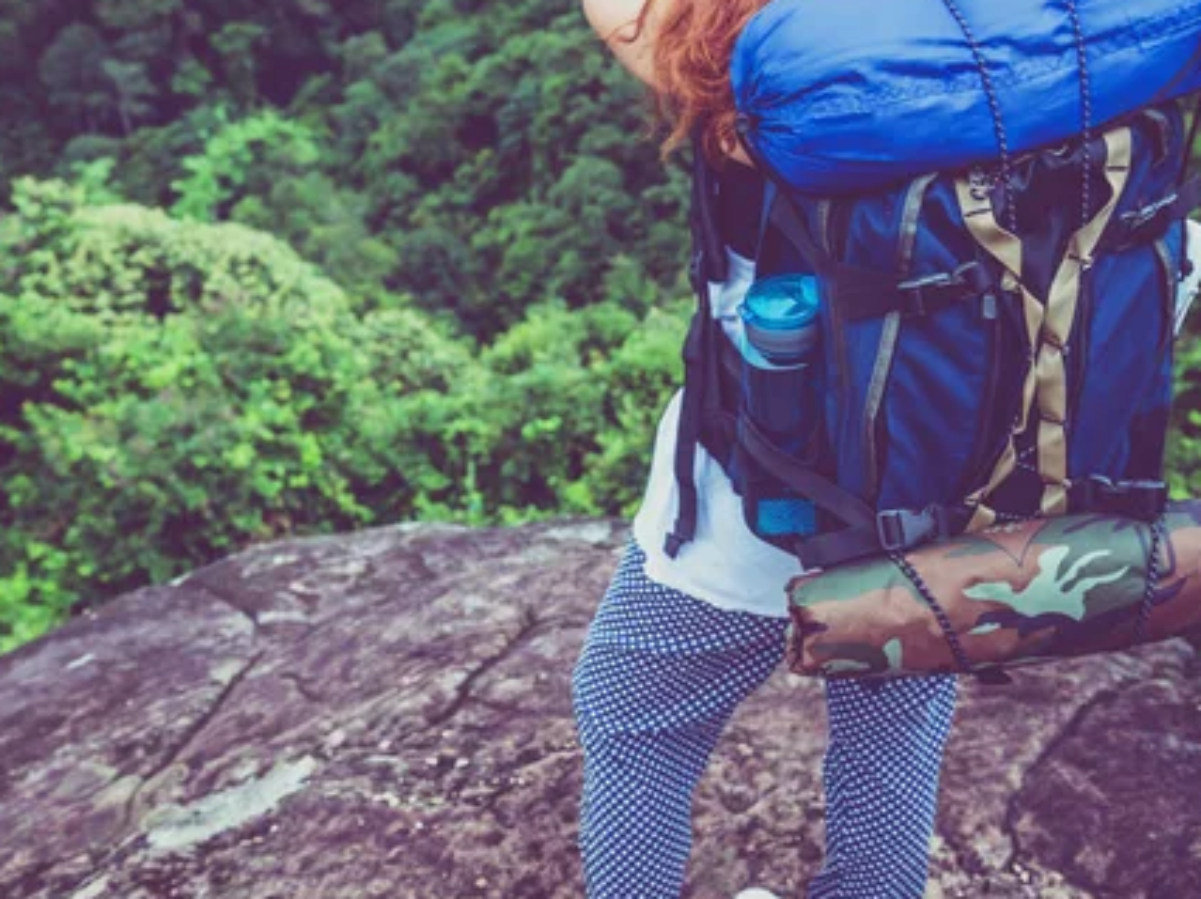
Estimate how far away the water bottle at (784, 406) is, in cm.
107.2
